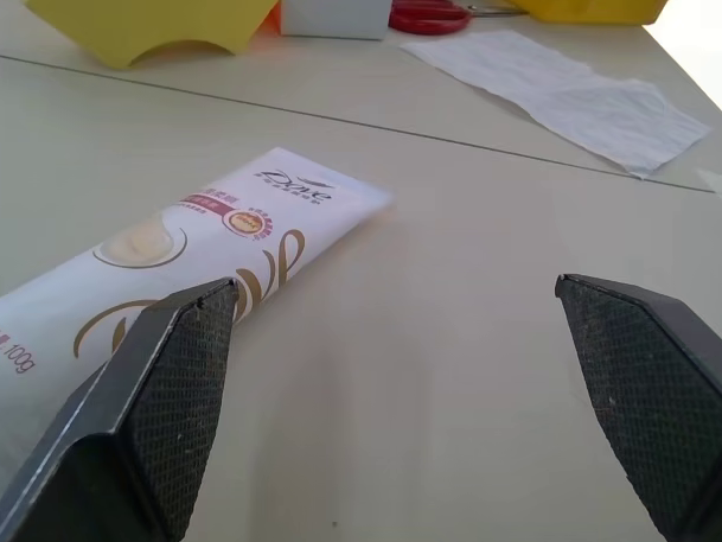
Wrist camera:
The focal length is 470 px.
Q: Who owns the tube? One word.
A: Unknown
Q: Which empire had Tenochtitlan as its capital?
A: Tenochtitlan was the capital of the Aztec Empire.
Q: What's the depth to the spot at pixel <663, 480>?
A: 6.8 centimetres
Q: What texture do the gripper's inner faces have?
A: They have a fine, grid-like texture.
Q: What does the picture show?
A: A gripper's two dark jaws reach over a pale tabletop with a white Dove tube on the left, and a white tissue and some yellow and red items at the back.
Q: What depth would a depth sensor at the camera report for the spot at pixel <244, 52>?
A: 30.4 centimetres
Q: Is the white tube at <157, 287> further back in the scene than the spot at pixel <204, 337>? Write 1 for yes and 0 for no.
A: 1
